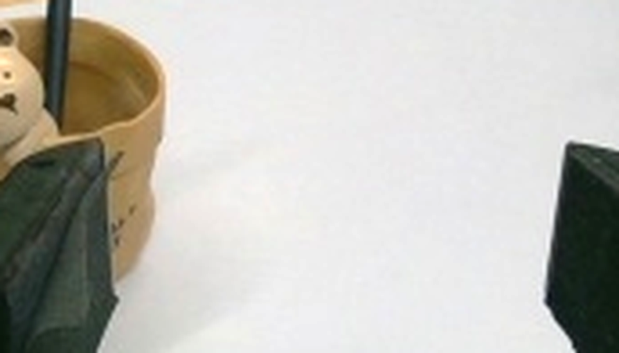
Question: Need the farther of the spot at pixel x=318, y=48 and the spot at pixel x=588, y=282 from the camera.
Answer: spot at pixel x=318, y=48

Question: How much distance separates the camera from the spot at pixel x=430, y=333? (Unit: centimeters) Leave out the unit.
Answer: 30.5

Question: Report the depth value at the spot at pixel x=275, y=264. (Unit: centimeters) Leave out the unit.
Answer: 31.2

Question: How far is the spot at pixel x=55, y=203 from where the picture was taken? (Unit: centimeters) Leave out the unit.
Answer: 8.2

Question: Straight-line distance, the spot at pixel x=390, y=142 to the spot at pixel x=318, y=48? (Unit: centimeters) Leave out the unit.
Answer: 8.3

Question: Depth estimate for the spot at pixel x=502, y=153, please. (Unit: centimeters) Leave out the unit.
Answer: 41.1

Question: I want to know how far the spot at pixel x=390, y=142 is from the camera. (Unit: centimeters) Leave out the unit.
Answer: 39.4

